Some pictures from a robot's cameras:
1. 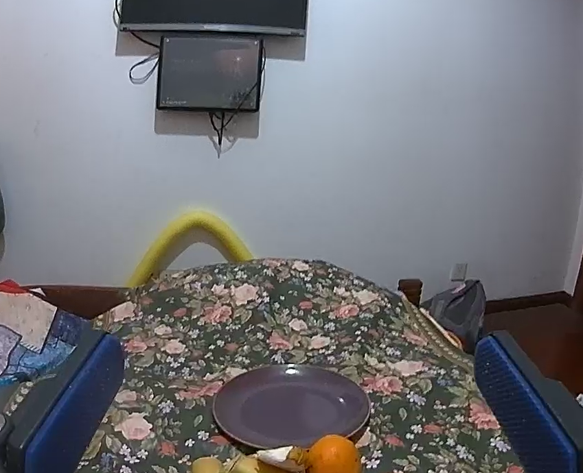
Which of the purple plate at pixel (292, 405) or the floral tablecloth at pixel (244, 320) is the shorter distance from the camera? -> The purple plate.
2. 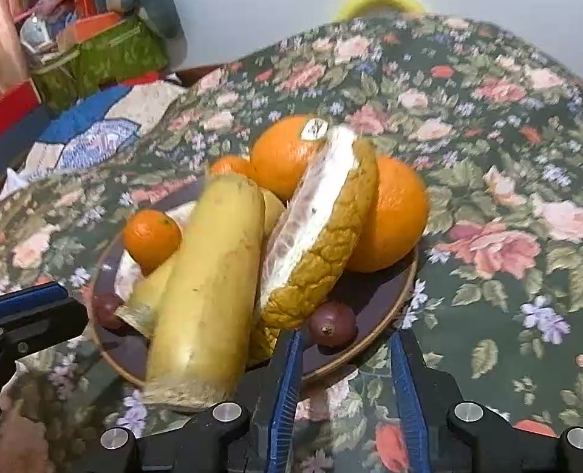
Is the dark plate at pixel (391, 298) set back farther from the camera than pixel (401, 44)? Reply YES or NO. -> NO.
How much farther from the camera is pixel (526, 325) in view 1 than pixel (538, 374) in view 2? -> 189 cm.
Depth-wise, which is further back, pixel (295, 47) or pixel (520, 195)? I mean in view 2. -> Pixel (295, 47).
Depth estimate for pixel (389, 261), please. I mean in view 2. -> 18 cm.
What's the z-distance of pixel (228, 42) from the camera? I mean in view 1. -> 145 cm.
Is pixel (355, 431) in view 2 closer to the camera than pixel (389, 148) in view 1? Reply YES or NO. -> YES.
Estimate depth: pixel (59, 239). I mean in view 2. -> 27 cm.
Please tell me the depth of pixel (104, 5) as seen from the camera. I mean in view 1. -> 139 cm.
